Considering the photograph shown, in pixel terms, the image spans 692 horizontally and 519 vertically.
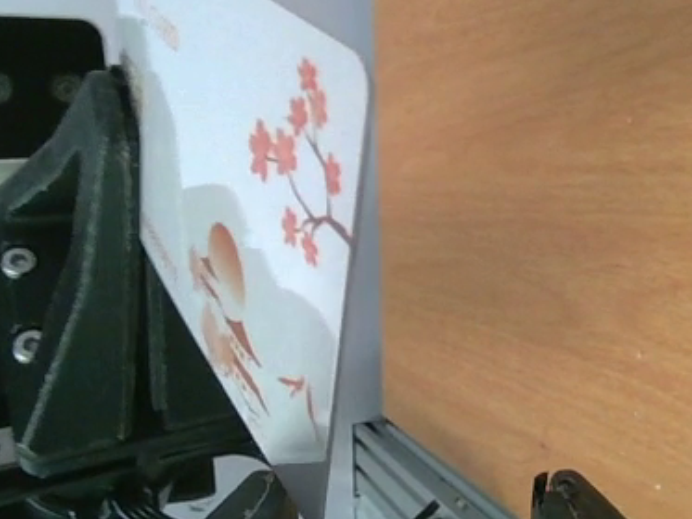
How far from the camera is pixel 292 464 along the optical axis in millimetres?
86

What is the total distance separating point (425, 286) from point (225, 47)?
502 mm

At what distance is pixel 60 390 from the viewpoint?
0.148 meters

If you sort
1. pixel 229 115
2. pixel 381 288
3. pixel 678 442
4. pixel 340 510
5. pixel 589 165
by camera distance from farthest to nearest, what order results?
1. pixel 340 510
2. pixel 381 288
3. pixel 589 165
4. pixel 678 442
5. pixel 229 115

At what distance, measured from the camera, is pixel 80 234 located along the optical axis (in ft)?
0.440

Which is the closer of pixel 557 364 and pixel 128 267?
pixel 128 267

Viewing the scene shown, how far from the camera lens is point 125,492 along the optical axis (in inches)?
8.16

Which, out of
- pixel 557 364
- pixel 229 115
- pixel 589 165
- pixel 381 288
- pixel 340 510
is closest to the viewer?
pixel 229 115

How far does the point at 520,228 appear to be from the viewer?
434 millimetres

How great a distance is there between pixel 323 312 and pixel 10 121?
6.43 inches

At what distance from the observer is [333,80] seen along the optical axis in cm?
6.5

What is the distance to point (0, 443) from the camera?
172 mm

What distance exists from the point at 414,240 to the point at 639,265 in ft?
0.905

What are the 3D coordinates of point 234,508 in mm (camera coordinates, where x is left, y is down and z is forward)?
(12, 28, 83)

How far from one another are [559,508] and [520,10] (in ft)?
1.278

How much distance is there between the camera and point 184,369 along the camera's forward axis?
158 mm

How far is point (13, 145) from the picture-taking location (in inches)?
8.04

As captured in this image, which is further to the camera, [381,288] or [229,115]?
[381,288]

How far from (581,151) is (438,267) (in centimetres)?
19.9

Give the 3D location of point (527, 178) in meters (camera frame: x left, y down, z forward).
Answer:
(-0.107, -0.047, 0.422)

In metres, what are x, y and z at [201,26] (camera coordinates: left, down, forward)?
(0.017, -0.028, 0.090)

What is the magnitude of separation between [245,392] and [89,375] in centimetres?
6.4

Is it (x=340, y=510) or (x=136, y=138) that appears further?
(x=340, y=510)
